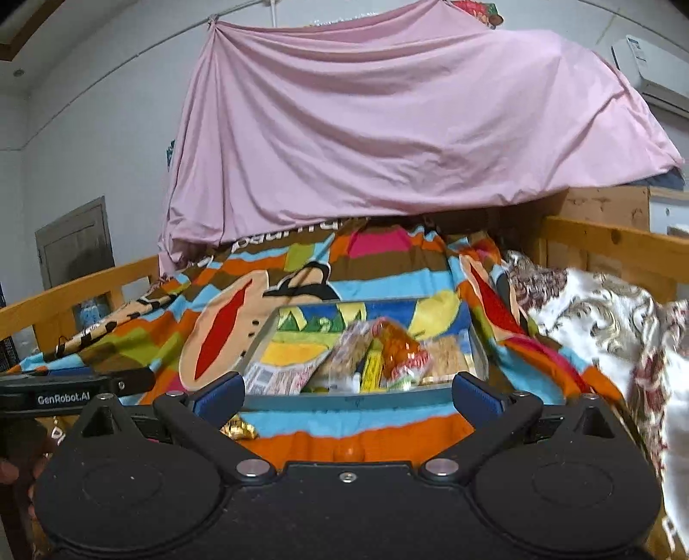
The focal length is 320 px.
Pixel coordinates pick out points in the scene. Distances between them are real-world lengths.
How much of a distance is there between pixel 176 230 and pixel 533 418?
3.350ft

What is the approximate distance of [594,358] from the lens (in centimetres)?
29.4

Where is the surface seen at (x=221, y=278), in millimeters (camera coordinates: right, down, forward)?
(-295, -41, 706)

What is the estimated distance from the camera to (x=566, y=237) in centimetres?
56.9

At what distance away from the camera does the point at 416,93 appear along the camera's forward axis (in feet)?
2.28

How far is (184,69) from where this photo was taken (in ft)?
3.36

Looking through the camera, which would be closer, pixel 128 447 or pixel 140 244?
pixel 128 447

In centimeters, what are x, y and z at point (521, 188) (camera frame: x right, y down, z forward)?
(39.5, -24.6, 62.8)

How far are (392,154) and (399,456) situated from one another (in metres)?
0.68

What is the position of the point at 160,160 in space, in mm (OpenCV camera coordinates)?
(-837, -606, 1164)

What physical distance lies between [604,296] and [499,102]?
514mm

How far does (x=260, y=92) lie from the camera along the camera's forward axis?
2.963ft

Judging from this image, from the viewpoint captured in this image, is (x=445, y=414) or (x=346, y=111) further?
(x=346, y=111)

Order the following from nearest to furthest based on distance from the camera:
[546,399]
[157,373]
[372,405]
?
1. [546,399]
2. [372,405]
3. [157,373]

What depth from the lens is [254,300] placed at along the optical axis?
2.124 feet

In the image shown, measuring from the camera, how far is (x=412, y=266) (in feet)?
2.17

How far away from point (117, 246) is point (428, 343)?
1572mm

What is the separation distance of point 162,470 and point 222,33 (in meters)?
1.50

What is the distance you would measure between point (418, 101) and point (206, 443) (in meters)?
0.84

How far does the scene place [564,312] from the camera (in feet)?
1.31

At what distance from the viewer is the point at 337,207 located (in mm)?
807

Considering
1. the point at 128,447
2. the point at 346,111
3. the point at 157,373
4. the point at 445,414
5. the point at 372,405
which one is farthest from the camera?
the point at 346,111

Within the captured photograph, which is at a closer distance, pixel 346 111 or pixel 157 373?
pixel 157 373
